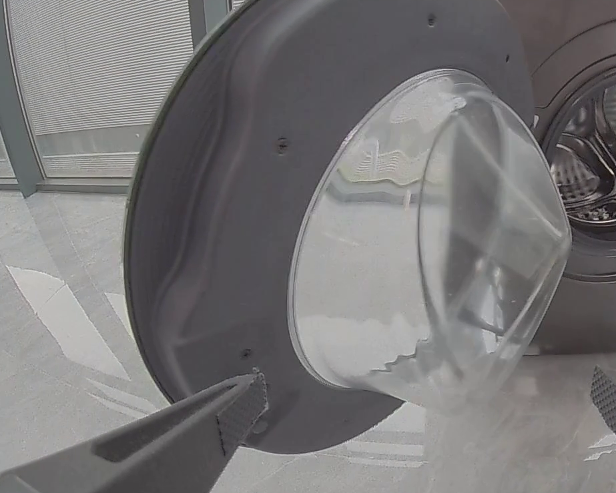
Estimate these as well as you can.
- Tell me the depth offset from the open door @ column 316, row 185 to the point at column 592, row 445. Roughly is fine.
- 26 cm
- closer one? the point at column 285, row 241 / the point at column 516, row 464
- the point at column 285, row 241
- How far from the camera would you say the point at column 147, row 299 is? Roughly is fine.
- 17 cm
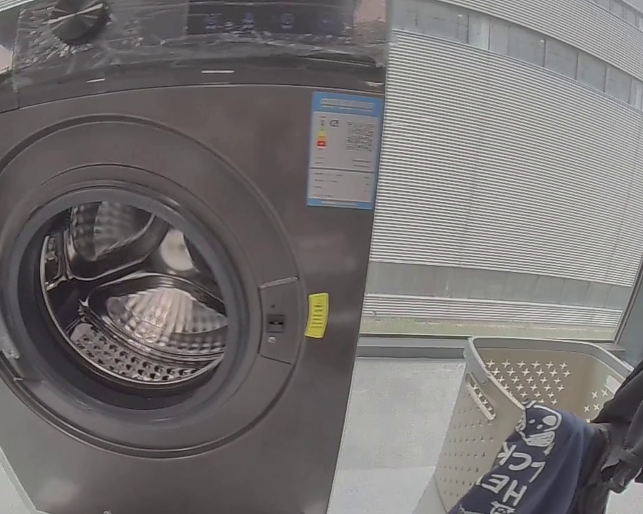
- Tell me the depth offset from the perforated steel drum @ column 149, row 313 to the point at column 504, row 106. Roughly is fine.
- 50 cm
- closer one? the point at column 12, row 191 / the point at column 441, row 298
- the point at column 12, row 191
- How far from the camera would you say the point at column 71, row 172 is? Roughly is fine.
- 34 cm
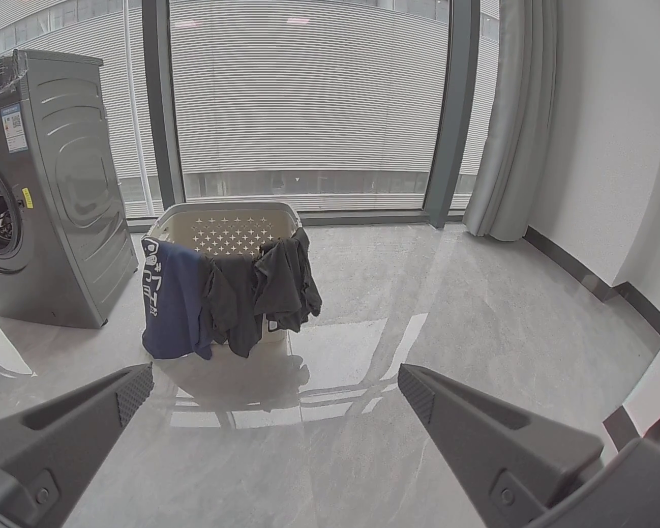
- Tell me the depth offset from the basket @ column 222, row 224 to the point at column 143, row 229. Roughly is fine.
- 42 cm
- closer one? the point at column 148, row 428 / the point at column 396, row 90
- the point at column 148, row 428
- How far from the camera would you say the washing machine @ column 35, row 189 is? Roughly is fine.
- 36 cm
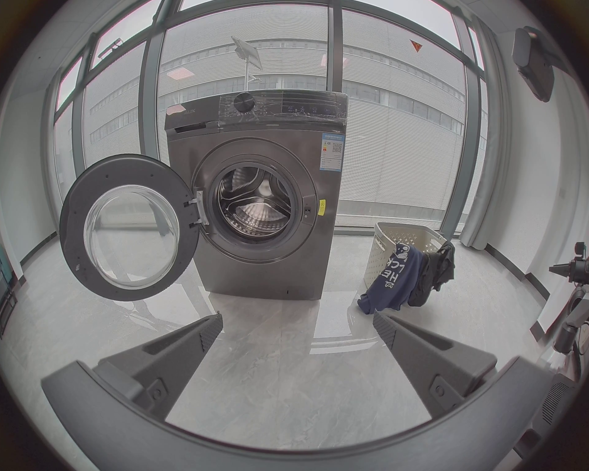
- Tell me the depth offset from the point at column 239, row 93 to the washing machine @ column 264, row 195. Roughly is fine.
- 21 cm
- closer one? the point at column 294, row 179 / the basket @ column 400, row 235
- the point at column 294, row 179
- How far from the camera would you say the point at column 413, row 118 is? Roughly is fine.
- 97 cm
